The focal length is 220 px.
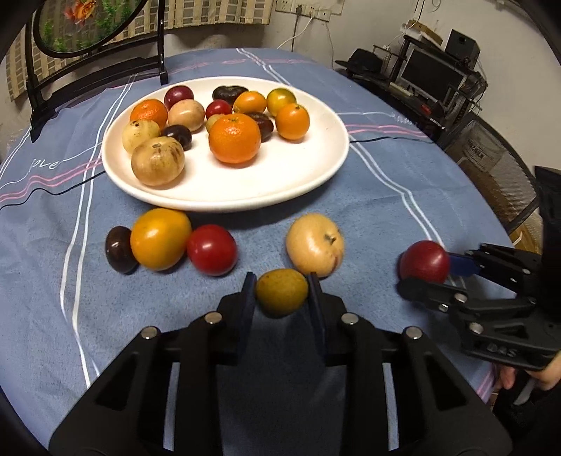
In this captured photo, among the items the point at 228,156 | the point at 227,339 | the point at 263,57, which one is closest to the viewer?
the point at 227,339

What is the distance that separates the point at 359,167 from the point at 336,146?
0.043 m

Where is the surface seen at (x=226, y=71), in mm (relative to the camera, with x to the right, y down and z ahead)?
(-108, -306, 347)

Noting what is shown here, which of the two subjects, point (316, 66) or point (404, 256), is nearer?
point (404, 256)

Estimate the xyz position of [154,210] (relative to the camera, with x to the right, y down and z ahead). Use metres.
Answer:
(-0.076, -0.007, 0.115)

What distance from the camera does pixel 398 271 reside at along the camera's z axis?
150mm

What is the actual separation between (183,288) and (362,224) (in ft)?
0.470

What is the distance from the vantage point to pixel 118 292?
4.20 inches

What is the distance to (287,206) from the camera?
0.170 metres

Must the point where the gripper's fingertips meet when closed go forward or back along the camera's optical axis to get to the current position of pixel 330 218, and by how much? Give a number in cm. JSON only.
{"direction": "forward", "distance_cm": 3.8}

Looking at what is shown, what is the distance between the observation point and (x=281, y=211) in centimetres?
16.6

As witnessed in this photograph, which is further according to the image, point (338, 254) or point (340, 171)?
point (340, 171)

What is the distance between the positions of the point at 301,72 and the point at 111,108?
15.27 inches

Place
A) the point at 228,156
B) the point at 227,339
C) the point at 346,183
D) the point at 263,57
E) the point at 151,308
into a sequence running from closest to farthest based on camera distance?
the point at 227,339, the point at 151,308, the point at 228,156, the point at 346,183, the point at 263,57

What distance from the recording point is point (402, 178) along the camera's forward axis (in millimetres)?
222

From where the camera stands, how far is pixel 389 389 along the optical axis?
93mm

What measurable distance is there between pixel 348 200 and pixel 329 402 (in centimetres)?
15.9

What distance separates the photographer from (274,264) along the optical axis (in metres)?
0.139

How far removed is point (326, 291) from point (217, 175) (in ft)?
0.414

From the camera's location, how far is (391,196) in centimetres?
19.8

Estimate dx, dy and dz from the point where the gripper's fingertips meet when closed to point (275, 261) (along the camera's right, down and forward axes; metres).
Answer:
(-0.003, -0.009, 0.010)

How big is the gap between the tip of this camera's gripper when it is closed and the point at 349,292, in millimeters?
49

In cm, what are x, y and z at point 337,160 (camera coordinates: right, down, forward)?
(4.8, -5.1, 16.8)

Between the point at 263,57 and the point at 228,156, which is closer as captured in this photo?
the point at 228,156

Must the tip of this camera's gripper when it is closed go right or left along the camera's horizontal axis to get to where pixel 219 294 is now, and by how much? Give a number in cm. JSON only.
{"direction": "left", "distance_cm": 3.7}

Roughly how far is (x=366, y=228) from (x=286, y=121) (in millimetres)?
128

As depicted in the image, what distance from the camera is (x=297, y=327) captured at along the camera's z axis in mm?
117
